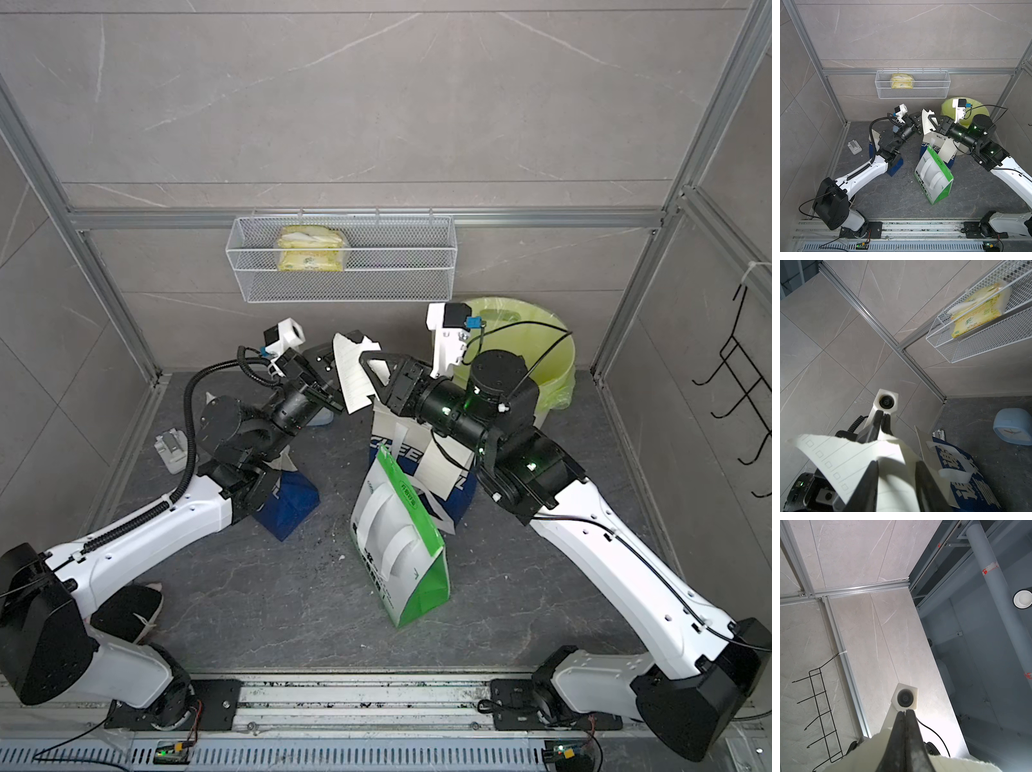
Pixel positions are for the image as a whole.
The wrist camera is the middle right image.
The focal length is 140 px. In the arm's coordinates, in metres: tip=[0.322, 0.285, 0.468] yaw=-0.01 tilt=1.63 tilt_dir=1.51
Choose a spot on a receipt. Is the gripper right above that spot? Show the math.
Receipt: at (844, 456)
Going straight down, the gripper lands at: (899, 466)
Gap right in the picture: about -0.019 m
Gap up in the picture: about -0.001 m
Picture right, in the arm's axes = (cos(yaw), sin(yaw)) = (cos(-0.01), sin(-0.01)) = (1.000, -0.010)
Picture up, in the arm's axes = (-sin(yaw), cos(yaw)) = (0.010, 1.000)
Move = gap right * picture right + gap up * picture up = -0.019 * (1.000, -0.010) + (-0.001) * (0.010, 1.000) = (-0.019, -0.001) m
Target = tip + move = (0.322, 0.285) + (-0.019, -0.001) = (0.303, 0.284) m
Distance to move = sqrt((-0.019)^2 + (-0.001)^2) = 0.019 m
Lined up (within 0.02 m)? 0.019 < 0.02, so yes
